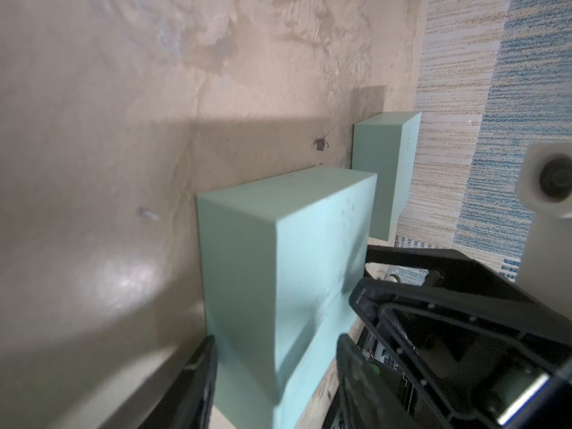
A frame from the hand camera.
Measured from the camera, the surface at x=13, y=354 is 5.0 centimeters away.
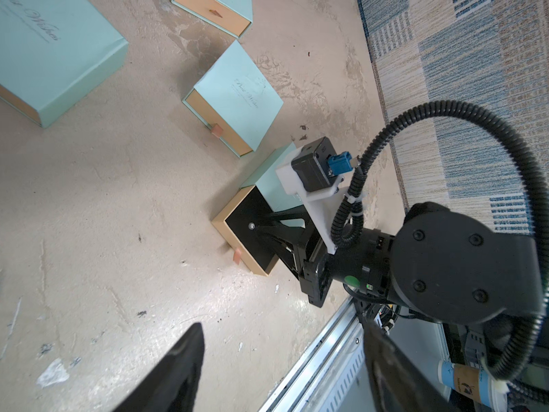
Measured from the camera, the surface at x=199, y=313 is 25.2 centimeters away.
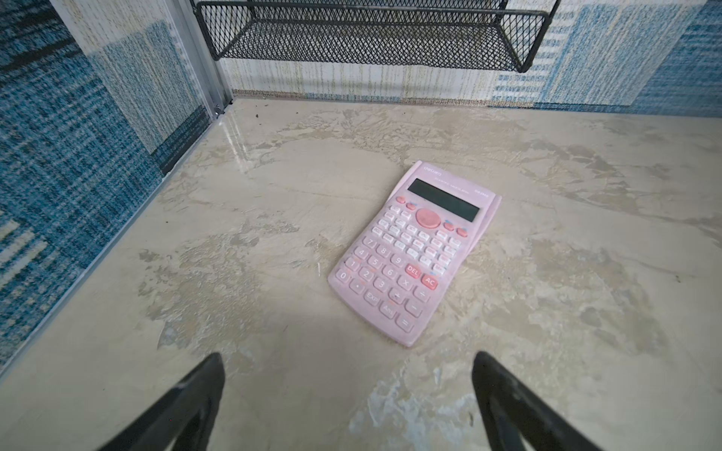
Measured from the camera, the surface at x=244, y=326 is 17.3 centimeters away.
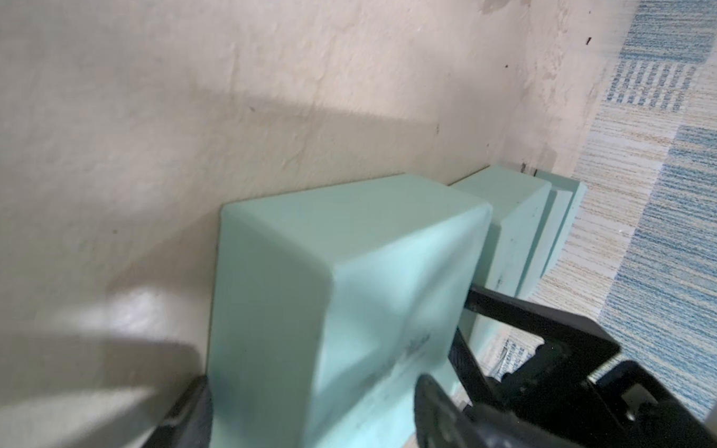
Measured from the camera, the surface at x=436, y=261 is 10.7 centimeters away.
